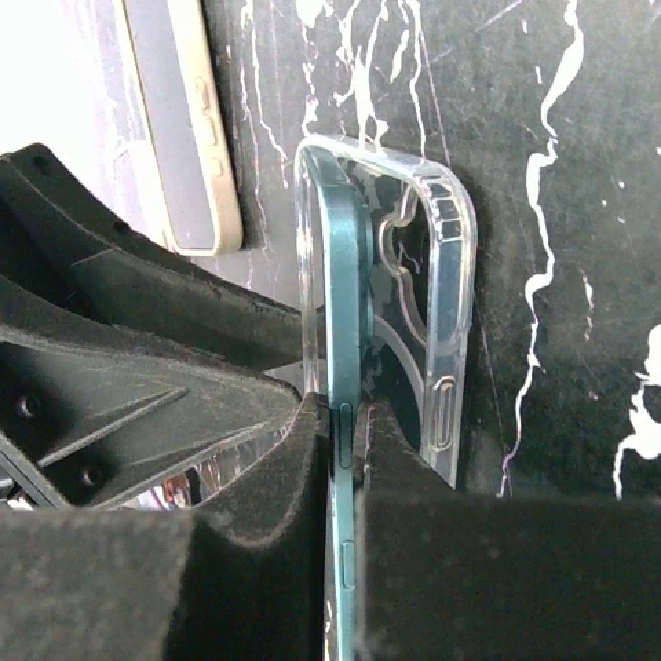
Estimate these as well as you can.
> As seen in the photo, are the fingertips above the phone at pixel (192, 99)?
No.
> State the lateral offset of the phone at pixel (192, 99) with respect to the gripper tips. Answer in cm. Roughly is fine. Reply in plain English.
In the left-right direction, the phone at pixel (192, 99) is displaced from the claw by 6 cm to the left.
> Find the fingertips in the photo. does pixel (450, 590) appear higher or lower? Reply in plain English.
Pixel (450, 590) is lower in the photo.
